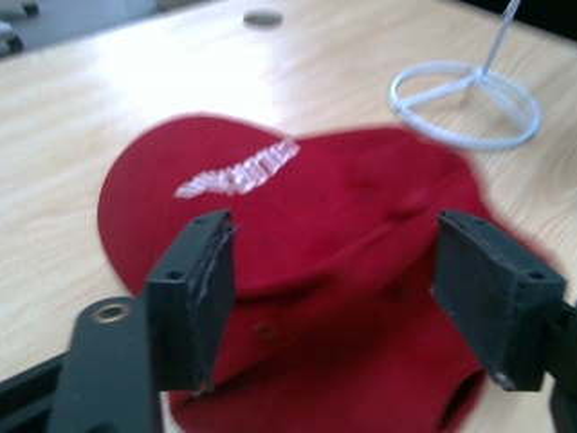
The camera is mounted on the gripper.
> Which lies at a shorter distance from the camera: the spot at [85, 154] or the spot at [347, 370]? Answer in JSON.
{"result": "spot at [347, 370]"}
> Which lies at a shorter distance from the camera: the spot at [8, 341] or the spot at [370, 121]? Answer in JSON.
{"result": "spot at [8, 341]"}
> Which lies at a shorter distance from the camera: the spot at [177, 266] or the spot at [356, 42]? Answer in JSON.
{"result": "spot at [177, 266]"}
